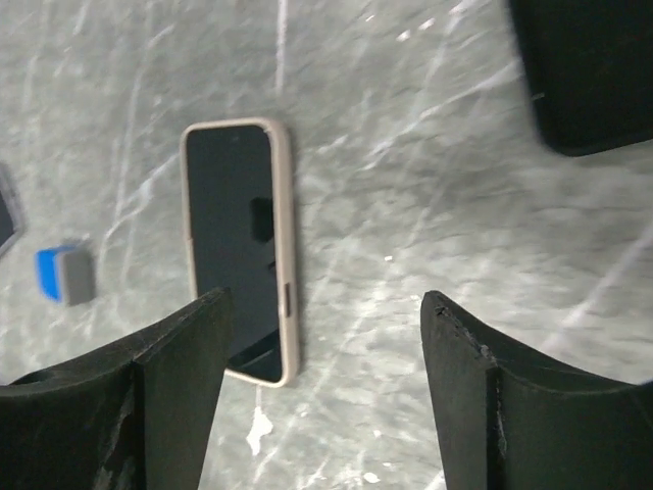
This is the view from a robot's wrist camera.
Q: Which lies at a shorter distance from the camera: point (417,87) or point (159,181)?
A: Point (417,87).
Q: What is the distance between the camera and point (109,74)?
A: 31 cm.
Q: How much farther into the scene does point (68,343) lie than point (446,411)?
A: 31 cm.
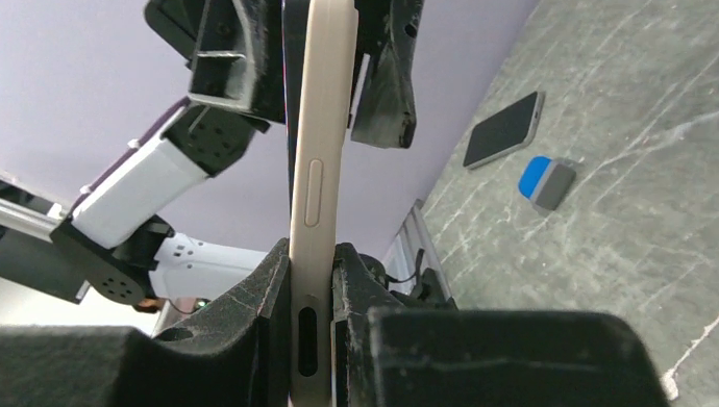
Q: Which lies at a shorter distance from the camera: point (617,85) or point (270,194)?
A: Point (617,85).
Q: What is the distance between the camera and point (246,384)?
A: 6 cm.
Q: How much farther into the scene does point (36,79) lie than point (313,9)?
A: 61 cm.
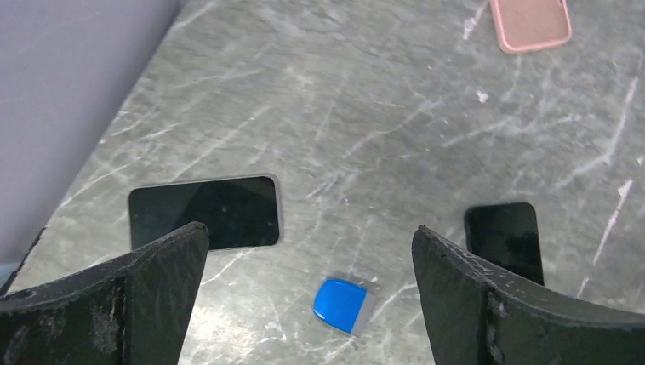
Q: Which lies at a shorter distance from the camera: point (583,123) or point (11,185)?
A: Point (11,185).
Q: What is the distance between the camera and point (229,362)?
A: 35 cm.
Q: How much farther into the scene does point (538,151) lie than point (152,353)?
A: 28 cm.
